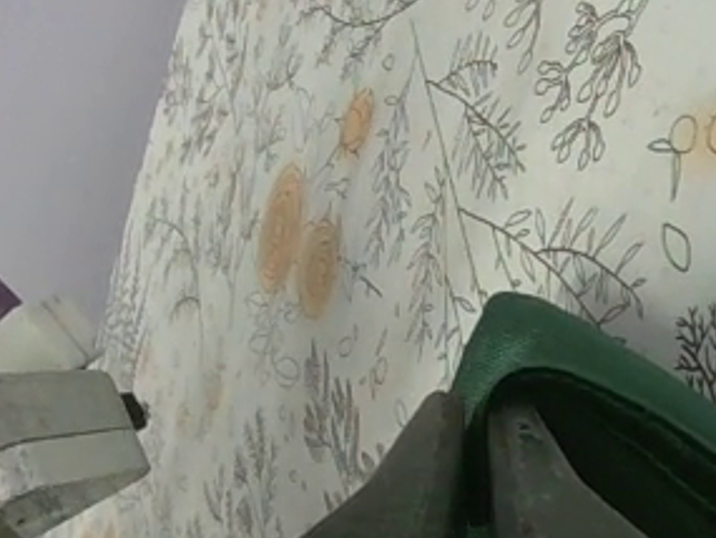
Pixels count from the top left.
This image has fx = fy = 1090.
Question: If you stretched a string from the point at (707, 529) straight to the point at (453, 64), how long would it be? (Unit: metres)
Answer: 0.133 m

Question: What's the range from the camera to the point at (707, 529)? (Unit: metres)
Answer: 0.127 m

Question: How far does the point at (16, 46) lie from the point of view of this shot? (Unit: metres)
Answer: 0.566 m

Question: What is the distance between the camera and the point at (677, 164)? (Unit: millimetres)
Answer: 156 mm

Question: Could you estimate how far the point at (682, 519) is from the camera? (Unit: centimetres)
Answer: 12.9 cm

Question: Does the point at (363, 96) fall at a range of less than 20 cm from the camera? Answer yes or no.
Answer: no

